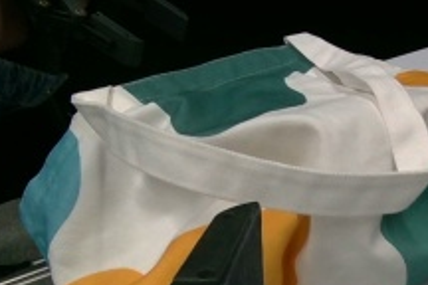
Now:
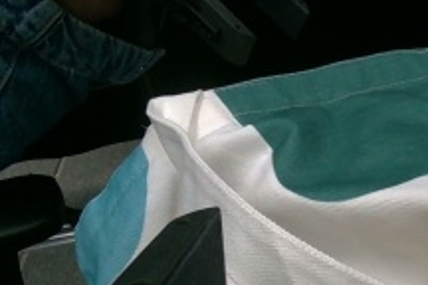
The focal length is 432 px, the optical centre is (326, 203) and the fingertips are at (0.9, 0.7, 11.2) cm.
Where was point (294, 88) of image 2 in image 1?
[183, 80]
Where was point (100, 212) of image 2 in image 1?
[41, 185]
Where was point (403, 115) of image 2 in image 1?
[262, 88]
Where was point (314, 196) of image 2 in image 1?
[201, 134]
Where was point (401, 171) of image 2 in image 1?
[256, 112]
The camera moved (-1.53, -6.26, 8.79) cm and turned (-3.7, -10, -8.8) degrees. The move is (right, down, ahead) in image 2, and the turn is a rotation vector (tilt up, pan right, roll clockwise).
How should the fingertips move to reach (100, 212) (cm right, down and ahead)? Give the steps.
Match in image 1: (41, 185)
Lens distortion: small
Corrected for the turn = (41, 185) rotated by (3.7, 10, 8.8) degrees = (144, 125)
Parallax in y = 125 − 212 = -87 px
Pixels from centre = 125 − 203 = -78 px
Depth = (focal length × move down − pixels from centre × move ahead) ÷ parallax = (432 × (-6.26) − (-78) × 8.79) ÷ (-87) = (-2704.32 − (-685.62)) ÷ (-87) = -2018.7 ÷ (-87) = 23.2 cm
Right of the camera = (x − centre x) × depth ÷ focal length = (100 − 326) × 23.2 ÷ 432 = -12.1 cm
Down from the camera = (y − centre y) × depth ÷ focal length = (212 − 203) × 23.2 ÷ 432 = 0.5 cm
Offset = (right, down, depth) − fingertips = (-12.1, 0.5, 23.2) − (0.9, 0.7, 11.2) = (-13.0, -0.2, 12.0) cm
Would the fingertips close on that exact spot? no
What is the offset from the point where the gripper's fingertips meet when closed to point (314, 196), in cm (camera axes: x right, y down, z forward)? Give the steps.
Match in image 1: (201, 134)
Lens distortion: small
Corrected for the turn = (201, 134) rotated by (3.7, 10, 8.8) degrees = (292, 95)
Parallax in y = 95 − 196 = -101 px
Pixels from centre = 95 − 203 = -108 px
Depth = (focal length × move down − pixels from centre × move ahead) ÷ parallax = (432 × (-6.26) − (-108) × 8.79) ÷ (-101) = (-2704.32 − (-949.32)) ÷ (-101) = -1755 ÷ (-101) = 17.4 cm
Right of the camera = (x − centre x) × depth ÷ focal length = (314 − 326) × 17.4 ÷ 432 = -0.5 cm
Down from the camera = (y − centre y) × depth ÷ focal length = (196 − 203) × 17.4 ÷ 432 = -0.3 cm
Offset = (right, down, depth) − fingertips = (-0.5, -0.3, 17.4) − (0.9, 0.7, 11.2) = (-1.4, -1.0, 6.2) cm
Would the fingertips close on that exact spot? no
